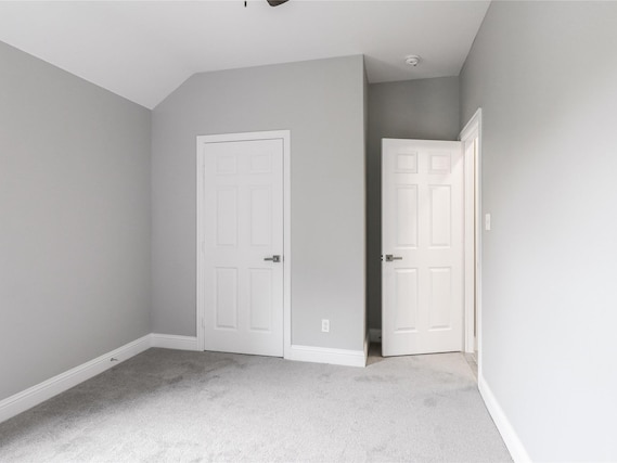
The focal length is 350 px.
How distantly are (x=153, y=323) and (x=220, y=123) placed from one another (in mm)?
2193

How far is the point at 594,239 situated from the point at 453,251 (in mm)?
2319

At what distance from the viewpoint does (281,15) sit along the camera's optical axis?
261 cm

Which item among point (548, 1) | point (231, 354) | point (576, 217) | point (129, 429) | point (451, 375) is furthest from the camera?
point (231, 354)

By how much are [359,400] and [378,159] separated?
2401 mm

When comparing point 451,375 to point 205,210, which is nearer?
point 451,375

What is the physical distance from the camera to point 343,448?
199 cm

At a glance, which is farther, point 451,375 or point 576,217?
point 451,375

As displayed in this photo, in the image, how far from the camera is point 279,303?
11.1ft

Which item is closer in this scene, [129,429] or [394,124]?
[129,429]

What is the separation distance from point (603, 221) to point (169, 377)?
9.97 ft

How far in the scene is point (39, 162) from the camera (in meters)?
2.57

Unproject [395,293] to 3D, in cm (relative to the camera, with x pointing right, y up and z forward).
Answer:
(84, -60, 339)

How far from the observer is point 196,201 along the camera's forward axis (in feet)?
11.7

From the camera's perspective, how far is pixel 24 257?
8.08ft

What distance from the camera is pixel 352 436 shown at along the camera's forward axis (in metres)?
2.10

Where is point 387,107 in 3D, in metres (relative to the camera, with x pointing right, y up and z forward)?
(0.86, 1.34, 3.82)

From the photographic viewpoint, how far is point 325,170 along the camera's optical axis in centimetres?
324

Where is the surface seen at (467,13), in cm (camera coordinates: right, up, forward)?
(116, 158, 255)

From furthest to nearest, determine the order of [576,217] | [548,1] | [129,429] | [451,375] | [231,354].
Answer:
[231,354]
[451,375]
[129,429]
[548,1]
[576,217]

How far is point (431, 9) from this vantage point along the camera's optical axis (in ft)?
8.24

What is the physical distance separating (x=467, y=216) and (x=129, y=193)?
3299mm

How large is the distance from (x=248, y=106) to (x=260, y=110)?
5.2 inches
